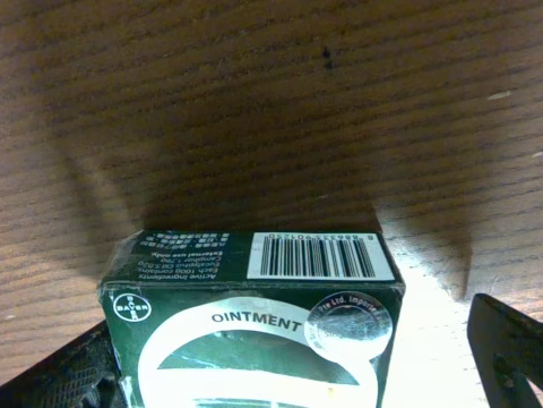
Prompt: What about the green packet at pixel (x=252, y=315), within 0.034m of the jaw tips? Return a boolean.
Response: True

